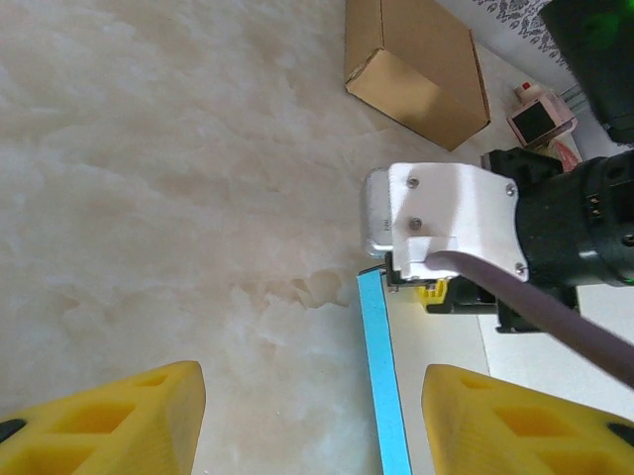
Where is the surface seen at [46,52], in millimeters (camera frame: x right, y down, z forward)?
(-153, -109, 223)

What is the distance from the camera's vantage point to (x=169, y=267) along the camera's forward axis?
0.21 m

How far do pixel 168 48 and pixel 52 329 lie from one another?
20.2cm

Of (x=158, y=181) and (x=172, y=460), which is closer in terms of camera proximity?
(x=172, y=460)

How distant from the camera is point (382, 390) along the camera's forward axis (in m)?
0.22

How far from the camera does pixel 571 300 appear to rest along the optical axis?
0.21m

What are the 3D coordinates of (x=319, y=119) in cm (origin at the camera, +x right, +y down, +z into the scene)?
(0.8, -10.4, 33.2)

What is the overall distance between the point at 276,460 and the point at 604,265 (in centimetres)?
18.4

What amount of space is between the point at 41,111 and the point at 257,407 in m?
0.20

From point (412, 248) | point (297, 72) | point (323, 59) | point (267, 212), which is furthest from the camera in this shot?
point (323, 59)

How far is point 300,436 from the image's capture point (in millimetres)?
219

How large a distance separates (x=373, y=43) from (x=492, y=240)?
238mm

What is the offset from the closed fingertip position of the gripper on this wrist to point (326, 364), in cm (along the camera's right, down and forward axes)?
(0.9, 4.4, 15.2)

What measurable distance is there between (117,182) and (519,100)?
62.3 centimetres

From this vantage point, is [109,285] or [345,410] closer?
[109,285]

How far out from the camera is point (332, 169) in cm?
31.7

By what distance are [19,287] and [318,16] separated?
35.8cm

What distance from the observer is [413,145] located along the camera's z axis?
396 millimetres

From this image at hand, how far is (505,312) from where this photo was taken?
0.623 feet

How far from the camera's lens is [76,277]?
0.19 m

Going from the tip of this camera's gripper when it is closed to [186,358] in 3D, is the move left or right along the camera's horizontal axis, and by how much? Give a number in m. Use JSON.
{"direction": "left", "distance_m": 0.065}

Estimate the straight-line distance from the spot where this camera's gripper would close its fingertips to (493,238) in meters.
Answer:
0.13

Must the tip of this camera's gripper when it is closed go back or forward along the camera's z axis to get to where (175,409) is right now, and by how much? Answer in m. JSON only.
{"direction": "back", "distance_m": 0.018}

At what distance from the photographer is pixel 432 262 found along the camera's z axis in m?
0.15

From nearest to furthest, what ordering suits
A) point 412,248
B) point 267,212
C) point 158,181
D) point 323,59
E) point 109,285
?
point 412,248 → point 109,285 → point 158,181 → point 267,212 → point 323,59

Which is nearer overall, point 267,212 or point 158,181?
point 158,181

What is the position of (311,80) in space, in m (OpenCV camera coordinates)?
(0.001, -0.143, 0.346)
